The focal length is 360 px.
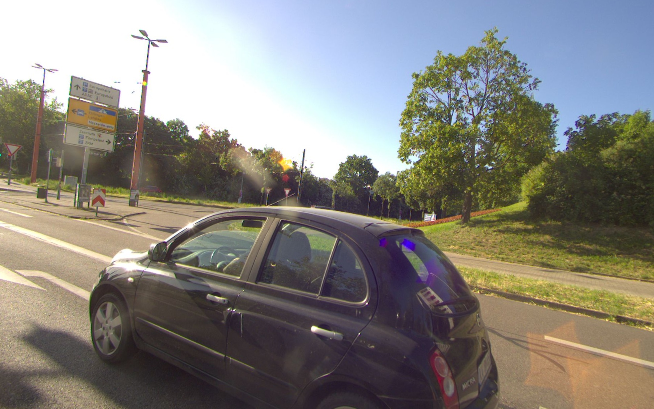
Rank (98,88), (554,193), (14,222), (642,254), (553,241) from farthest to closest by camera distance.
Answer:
(554,193) → (98,88) → (553,241) → (642,254) → (14,222)

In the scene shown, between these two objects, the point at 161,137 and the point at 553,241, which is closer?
the point at 553,241

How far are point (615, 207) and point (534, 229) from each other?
3.59m

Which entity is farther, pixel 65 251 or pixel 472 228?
pixel 472 228

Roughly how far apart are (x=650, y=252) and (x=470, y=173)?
27.5ft

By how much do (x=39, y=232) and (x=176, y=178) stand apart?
62555 millimetres

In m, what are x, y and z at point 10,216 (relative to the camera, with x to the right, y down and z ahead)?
(-11.28, 0.42, 12.96)

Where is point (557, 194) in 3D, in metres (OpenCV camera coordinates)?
(12.73, -0.51, 19.62)

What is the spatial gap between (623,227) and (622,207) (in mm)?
910

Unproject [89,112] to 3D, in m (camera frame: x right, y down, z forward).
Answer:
(-12.09, -4.48, 18.56)

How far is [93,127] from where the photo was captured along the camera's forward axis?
61.6 feet

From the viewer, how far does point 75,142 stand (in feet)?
59.8

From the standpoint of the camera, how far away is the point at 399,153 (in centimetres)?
2369

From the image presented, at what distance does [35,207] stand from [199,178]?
190 ft

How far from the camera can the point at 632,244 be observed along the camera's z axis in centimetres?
1562

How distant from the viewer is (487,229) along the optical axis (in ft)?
68.2

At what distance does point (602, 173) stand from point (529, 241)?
17.0ft

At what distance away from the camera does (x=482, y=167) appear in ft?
71.0

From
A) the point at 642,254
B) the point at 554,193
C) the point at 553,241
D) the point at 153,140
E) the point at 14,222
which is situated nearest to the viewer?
the point at 14,222

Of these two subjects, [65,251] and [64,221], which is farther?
[64,221]

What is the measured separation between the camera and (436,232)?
23201mm

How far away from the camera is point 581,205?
1805 cm

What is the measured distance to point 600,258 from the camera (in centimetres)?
1477
